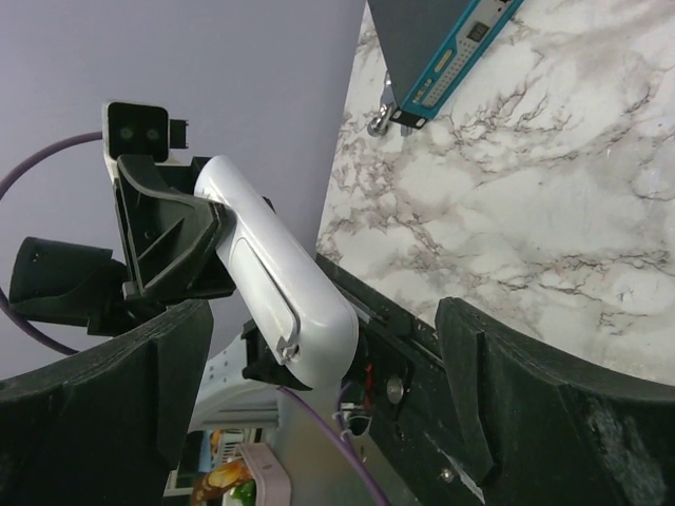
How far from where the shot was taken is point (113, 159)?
0.959 ft

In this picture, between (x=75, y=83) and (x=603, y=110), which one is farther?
(x=75, y=83)

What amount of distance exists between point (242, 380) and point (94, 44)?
1.683 feet

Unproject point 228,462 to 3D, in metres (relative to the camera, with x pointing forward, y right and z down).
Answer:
(0.754, -0.205, 0.380)

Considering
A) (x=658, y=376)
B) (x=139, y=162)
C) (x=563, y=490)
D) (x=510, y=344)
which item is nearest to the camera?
(x=563, y=490)

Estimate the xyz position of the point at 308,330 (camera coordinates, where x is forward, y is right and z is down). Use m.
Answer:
(0.157, -0.012, 0.029)

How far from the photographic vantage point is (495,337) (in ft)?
0.330

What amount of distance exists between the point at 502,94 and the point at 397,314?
250mm

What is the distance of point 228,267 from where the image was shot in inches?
8.14

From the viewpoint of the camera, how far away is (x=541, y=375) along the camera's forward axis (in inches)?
3.06

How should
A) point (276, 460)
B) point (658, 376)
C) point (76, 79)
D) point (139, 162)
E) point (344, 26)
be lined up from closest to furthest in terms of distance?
point (658, 376)
point (139, 162)
point (76, 79)
point (344, 26)
point (276, 460)

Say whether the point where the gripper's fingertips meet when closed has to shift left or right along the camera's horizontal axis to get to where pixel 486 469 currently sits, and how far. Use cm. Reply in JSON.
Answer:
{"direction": "right", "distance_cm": 4.3}

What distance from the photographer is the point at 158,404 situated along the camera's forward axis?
105 millimetres

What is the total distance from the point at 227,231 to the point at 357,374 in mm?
343

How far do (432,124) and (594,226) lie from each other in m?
0.229

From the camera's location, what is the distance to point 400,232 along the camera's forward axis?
48.6cm

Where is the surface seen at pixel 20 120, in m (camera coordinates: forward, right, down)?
(0.565, -0.442, -0.186)

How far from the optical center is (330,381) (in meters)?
0.167

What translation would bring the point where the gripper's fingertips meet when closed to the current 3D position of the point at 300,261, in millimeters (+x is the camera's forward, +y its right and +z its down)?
(26, -11, -17)

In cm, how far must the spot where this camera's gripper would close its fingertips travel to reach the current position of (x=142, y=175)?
17.3

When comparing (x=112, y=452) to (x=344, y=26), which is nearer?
(x=112, y=452)

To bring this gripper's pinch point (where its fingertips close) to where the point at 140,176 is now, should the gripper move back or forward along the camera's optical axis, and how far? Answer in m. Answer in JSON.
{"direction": "forward", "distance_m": 0.105}

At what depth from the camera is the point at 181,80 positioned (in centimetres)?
63.0

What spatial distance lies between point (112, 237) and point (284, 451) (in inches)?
18.25

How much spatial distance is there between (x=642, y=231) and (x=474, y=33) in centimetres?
23.6

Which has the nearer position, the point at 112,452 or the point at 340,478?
the point at 112,452

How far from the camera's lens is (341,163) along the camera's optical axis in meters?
0.670
